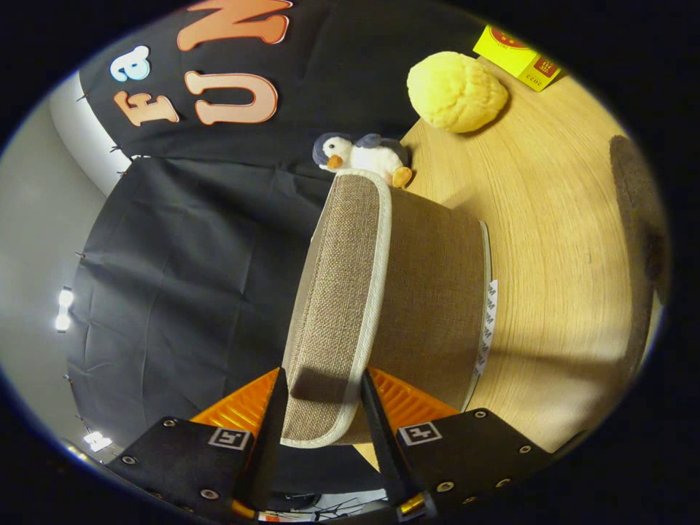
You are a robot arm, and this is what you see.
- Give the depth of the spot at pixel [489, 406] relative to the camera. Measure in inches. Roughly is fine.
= 7
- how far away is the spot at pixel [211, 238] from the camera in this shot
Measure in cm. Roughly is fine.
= 85
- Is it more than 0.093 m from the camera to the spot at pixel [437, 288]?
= Yes.
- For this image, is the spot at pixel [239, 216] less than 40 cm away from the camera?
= No.
